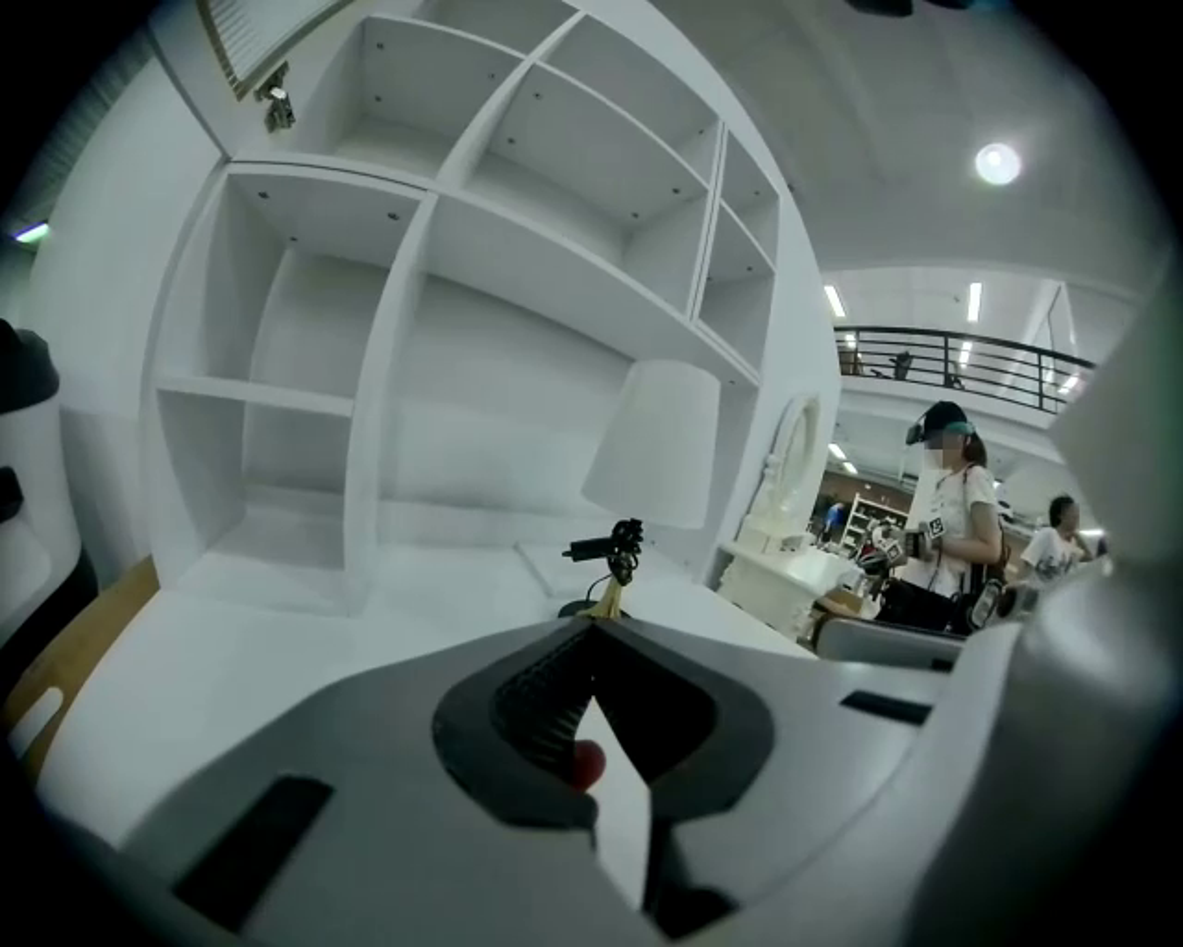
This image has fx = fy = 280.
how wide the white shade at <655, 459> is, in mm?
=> ~120 mm
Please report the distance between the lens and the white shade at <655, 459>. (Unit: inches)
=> ~10.8 in
